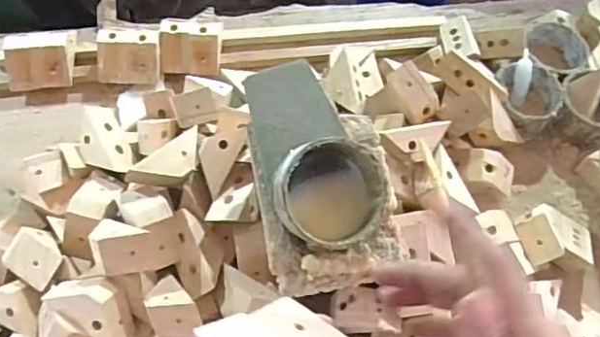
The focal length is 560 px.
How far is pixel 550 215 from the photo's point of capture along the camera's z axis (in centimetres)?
59.2

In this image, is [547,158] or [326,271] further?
[547,158]

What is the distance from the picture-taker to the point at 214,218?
1.787ft

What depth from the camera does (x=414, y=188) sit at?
587 mm

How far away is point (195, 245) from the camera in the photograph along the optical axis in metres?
0.548

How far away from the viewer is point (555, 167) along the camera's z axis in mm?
689

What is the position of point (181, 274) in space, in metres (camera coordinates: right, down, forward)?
(-0.115, 0.103, 0.548)

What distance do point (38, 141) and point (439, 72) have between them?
490mm

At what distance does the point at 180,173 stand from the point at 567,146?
0.473 m

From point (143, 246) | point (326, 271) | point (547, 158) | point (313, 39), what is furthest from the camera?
point (313, 39)

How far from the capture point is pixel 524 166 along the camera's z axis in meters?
0.690

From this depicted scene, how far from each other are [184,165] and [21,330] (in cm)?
21.2

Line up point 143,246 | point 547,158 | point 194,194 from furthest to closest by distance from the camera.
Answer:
point 547,158, point 194,194, point 143,246

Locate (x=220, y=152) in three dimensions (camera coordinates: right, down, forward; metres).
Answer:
(-0.080, -0.016, 0.565)

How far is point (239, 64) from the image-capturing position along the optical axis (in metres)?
0.734

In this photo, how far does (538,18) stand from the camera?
786 mm

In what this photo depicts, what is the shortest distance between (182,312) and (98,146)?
0.680 ft

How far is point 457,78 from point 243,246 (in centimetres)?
33.5

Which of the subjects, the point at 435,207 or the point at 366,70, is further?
the point at 366,70

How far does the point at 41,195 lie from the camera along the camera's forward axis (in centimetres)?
59.4

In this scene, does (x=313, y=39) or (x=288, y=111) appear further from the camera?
(x=313, y=39)

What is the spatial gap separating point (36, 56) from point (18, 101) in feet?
0.218

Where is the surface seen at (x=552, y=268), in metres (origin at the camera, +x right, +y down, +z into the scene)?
(0.281, 0.111, 0.625)
